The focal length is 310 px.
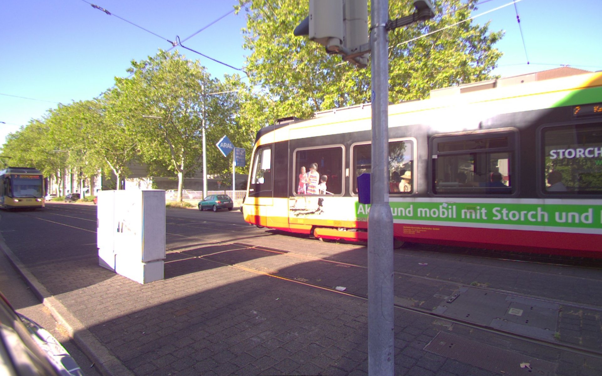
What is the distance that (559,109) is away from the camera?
17.8 ft

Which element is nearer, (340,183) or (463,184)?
(463,184)

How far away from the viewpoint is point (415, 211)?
6.65 meters

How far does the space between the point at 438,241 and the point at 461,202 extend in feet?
2.95

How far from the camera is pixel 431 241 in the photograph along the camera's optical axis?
6.52 m

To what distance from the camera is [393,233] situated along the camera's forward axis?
716 centimetres

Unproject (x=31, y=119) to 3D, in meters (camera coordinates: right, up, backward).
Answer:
(-54.57, 13.54, -64.54)

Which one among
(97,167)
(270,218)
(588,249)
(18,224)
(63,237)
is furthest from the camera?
(97,167)

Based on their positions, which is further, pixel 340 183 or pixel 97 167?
pixel 97 167

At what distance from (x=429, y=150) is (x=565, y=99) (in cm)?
360

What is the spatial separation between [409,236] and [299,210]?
9.42 ft

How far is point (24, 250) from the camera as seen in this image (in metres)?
7.83

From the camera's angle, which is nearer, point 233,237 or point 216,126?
point 233,237

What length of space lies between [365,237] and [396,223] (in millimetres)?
814

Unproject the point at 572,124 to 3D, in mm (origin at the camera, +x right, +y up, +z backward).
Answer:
(4576, 1000, -5187)

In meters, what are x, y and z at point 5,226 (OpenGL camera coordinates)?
(-13.31, -1.74, -14.31)

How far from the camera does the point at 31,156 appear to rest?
58.5 m

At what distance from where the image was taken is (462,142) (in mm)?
6159

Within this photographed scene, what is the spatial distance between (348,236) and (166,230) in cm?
424

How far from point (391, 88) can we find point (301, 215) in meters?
6.67

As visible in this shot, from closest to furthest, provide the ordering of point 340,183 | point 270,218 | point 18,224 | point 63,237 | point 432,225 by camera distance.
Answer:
point 432,225, point 340,183, point 270,218, point 63,237, point 18,224

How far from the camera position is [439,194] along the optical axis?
20.9 feet

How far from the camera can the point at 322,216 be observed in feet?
25.9
